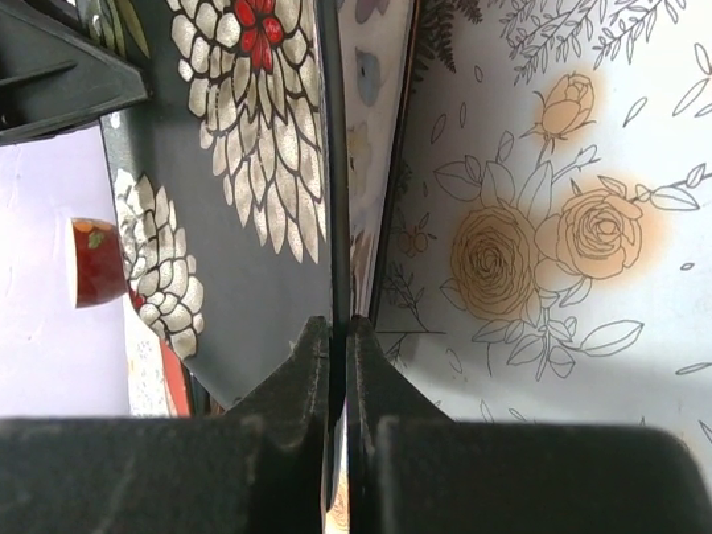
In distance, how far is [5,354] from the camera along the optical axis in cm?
72.9

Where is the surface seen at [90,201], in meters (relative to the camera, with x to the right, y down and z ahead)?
(-0.412, -0.101, 0.791)

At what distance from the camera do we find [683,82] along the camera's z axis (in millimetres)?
130

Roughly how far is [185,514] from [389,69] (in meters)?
0.172

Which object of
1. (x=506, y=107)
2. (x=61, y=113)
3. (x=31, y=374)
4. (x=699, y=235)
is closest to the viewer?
(x=699, y=235)

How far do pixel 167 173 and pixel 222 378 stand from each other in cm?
9.4

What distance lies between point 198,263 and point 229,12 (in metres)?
0.103

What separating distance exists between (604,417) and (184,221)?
0.178m

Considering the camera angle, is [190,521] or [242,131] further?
[242,131]

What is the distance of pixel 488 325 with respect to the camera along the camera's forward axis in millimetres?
188

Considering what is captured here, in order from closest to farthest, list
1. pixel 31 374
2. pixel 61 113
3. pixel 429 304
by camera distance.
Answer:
pixel 429 304 → pixel 61 113 → pixel 31 374

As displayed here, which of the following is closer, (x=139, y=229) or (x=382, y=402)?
(x=382, y=402)

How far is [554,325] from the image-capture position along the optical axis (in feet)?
0.543

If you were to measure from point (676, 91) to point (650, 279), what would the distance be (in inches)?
1.91

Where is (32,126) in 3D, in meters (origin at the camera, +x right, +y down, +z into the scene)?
(-0.150, -0.065, 0.235)

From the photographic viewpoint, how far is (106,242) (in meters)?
0.610

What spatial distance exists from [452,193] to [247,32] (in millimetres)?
92

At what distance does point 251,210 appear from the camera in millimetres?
183

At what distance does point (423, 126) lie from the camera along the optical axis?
0.688 ft

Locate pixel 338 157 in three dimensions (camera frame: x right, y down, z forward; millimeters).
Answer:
(-4, -24, 113)

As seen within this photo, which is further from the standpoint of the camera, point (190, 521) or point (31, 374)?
point (31, 374)

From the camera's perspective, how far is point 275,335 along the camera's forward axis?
0.609 ft

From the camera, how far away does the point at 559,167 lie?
161 mm
